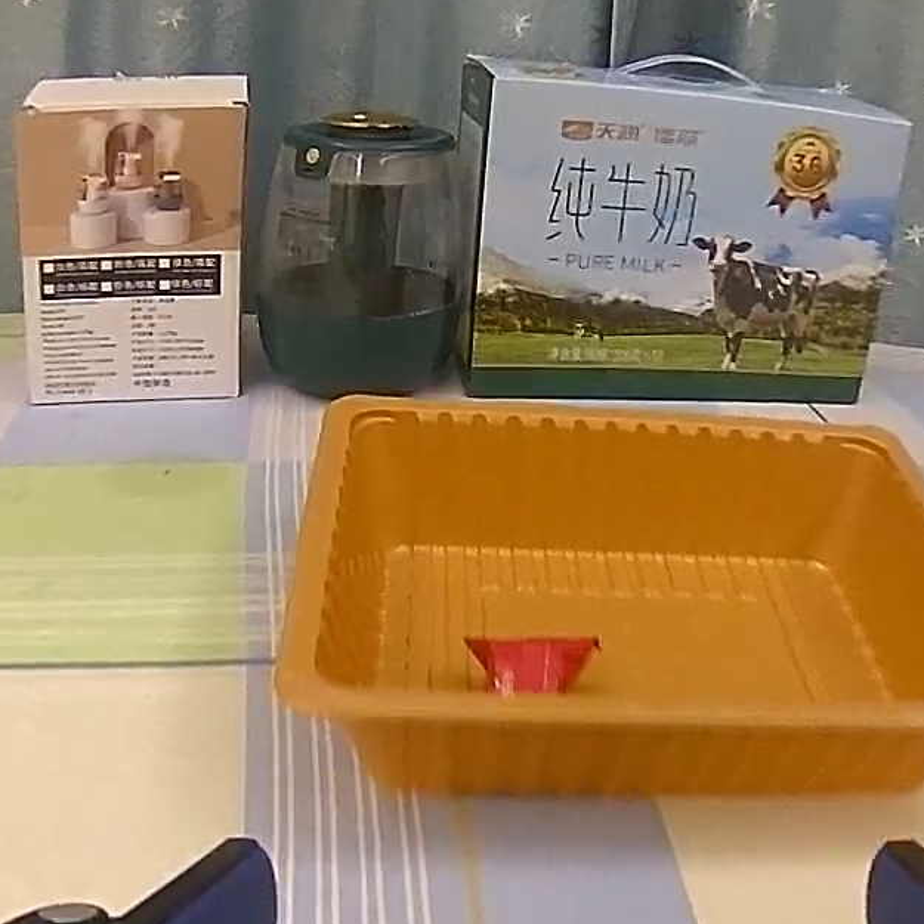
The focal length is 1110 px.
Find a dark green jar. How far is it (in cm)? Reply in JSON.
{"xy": [357, 260], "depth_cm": 62.2}
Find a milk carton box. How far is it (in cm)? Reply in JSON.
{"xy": [686, 238], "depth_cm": 66.1}
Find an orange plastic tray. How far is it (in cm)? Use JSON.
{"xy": [679, 704], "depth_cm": 34.9}
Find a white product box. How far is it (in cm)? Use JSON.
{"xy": [135, 246], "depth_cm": 58.4}
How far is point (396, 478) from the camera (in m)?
0.500
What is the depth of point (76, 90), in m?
0.558
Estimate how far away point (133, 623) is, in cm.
44.7
